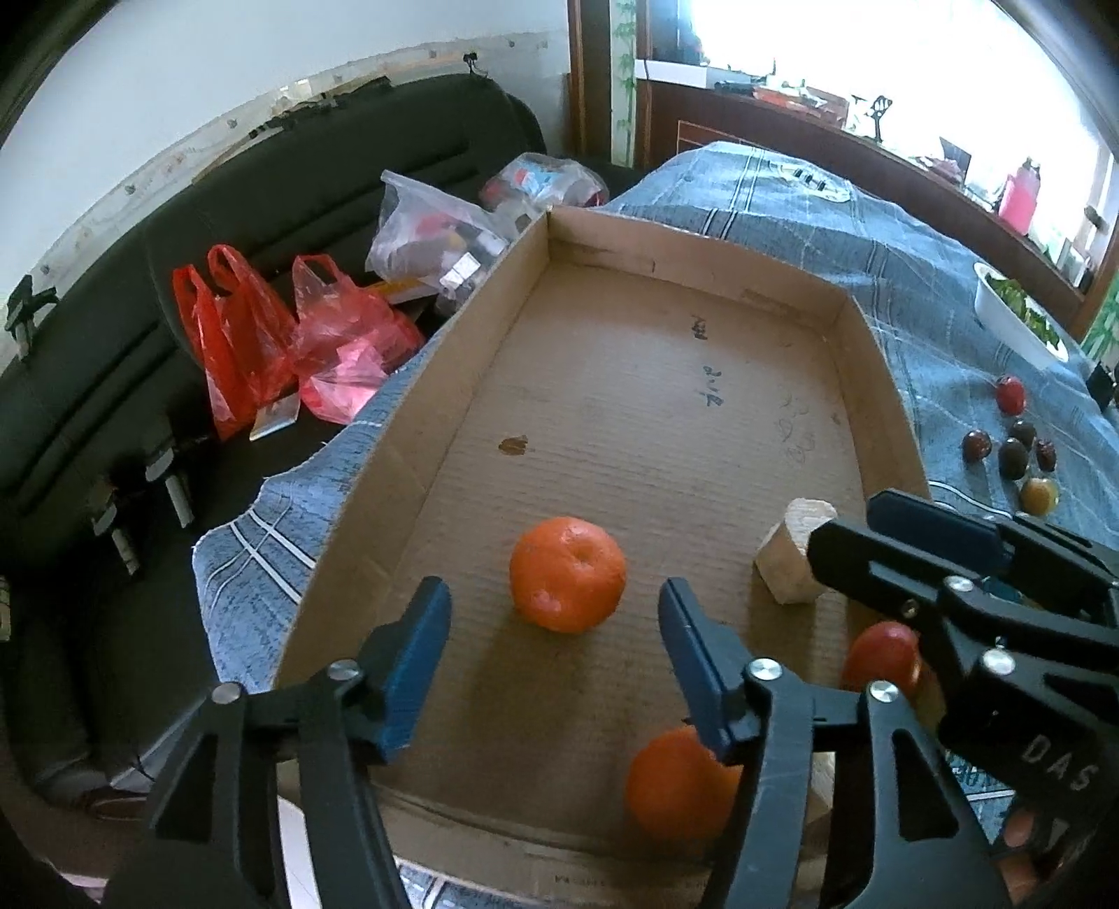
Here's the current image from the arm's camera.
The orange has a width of 33 mm.
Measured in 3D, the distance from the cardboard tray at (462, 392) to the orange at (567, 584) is 98 mm.
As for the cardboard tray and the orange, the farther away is the cardboard tray.
